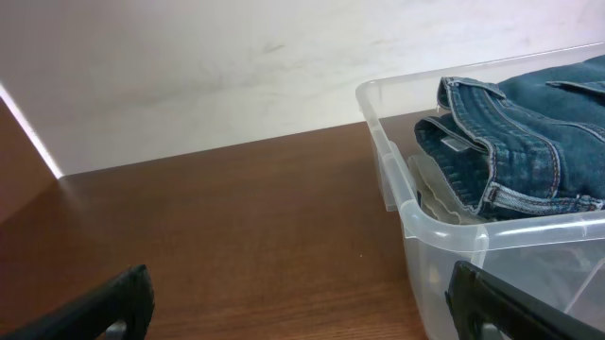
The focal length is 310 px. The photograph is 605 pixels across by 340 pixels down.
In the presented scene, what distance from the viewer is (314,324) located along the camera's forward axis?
267 mm

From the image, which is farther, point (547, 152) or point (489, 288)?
point (547, 152)

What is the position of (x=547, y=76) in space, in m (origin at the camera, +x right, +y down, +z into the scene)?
(0.252, -0.097, 0.312)

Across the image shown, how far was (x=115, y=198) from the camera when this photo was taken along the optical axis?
0.539 metres

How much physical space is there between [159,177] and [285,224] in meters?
0.316

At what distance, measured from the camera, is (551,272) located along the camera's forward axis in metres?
0.167

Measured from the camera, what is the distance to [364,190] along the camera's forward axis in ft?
1.387

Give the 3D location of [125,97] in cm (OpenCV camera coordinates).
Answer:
(-34.5, -14.1, 59.1)

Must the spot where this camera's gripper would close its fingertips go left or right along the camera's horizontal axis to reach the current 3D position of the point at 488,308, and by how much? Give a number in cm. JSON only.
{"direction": "right", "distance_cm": 4.7}

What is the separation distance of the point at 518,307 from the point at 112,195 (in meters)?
0.624

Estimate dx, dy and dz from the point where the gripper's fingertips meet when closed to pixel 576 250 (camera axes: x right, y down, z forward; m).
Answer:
(0.141, 0.007, 0.060)

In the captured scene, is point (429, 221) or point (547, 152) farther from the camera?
point (547, 152)

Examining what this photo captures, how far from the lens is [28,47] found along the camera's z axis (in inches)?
21.48

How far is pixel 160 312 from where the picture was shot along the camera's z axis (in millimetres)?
309

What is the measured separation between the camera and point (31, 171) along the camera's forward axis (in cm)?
62.2

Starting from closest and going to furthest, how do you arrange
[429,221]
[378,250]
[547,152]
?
1. [429,221]
2. [547,152]
3. [378,250]

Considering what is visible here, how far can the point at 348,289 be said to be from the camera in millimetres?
292

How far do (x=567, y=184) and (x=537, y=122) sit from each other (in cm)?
7.6

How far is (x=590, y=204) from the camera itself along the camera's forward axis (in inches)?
6.97

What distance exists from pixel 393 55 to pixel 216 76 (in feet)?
1.079

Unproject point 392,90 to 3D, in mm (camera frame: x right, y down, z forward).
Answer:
(109, -98, 372)

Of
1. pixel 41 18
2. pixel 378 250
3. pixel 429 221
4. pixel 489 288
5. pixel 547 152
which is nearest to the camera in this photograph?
pixel 489 288

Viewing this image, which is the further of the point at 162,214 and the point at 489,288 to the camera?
the point at 162,214

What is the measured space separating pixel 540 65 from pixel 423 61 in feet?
0.769

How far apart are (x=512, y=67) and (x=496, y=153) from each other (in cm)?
22.6

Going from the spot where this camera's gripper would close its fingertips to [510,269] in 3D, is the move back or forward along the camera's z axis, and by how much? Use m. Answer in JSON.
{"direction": "forward", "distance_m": 0.067}

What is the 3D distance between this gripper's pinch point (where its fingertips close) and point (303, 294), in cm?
21.9
